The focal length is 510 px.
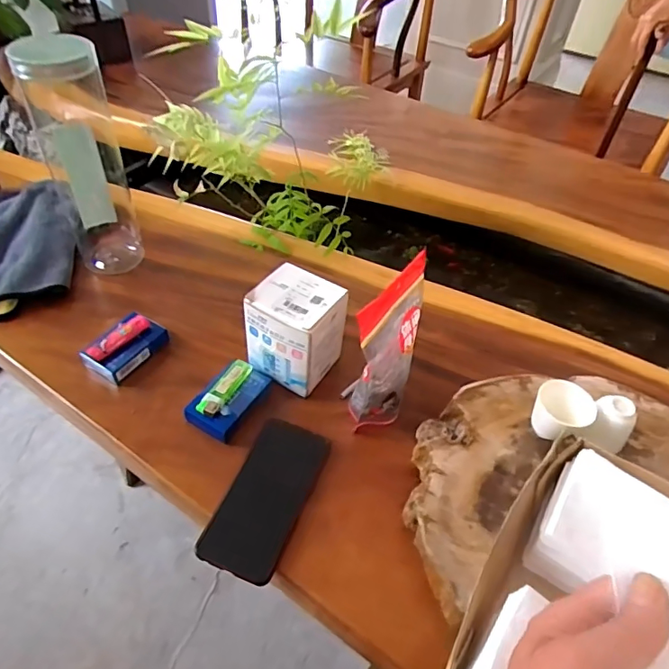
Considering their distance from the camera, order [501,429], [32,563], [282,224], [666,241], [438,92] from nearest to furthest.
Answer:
[501,429]
[282,224]
[666,241]
[32,563]
[438,92]

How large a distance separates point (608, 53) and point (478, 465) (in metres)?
1.86

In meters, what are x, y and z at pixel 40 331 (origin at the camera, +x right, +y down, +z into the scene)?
(-0.380, -0.003, 0.641)

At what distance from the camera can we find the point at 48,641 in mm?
1008

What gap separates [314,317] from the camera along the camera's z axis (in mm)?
531

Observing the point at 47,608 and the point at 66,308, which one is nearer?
the point at 66,308

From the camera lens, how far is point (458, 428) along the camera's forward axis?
53.5 centimetres

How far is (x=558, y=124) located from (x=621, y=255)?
1089 millimetres

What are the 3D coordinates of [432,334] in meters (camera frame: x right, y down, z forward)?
(0.131, 0.001, 0.682)

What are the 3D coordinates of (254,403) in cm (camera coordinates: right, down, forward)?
(-9.1, 7.9, 56.9)

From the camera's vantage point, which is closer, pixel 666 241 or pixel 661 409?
pixel 661 409

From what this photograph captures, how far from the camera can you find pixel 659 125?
150.6 centimetres

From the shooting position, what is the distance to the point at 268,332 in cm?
55.4

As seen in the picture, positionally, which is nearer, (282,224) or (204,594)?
(282,224)

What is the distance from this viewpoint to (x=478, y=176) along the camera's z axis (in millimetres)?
1028

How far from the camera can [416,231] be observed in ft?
3.47

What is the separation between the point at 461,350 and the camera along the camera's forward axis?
676 millimetres

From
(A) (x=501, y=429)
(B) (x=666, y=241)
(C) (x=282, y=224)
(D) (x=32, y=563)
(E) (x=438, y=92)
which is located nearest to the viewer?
(A) (x=501, y=429)

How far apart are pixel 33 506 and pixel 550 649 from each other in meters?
1.32

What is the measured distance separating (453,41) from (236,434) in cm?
236.9

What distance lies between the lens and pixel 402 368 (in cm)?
52.4

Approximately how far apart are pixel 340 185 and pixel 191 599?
93.6cm

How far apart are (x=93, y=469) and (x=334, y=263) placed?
3.117 feet
